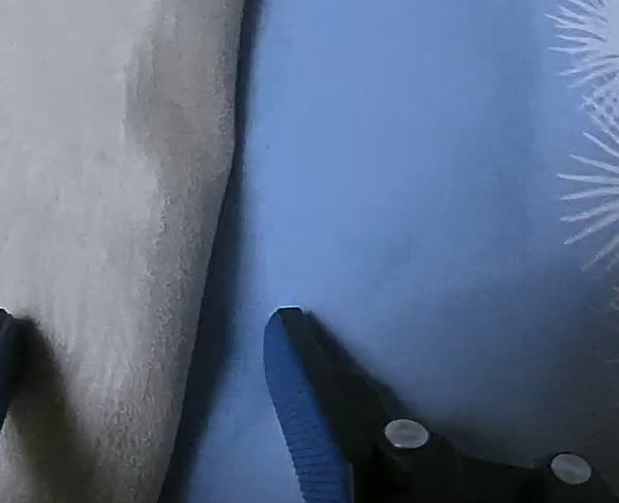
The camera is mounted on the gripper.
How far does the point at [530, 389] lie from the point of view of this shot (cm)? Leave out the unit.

11.3

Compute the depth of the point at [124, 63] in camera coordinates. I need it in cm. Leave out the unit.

12.5

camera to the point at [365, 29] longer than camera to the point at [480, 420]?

Yep.

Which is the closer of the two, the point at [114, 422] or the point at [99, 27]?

point at [114, 422]

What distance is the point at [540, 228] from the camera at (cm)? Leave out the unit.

12.0

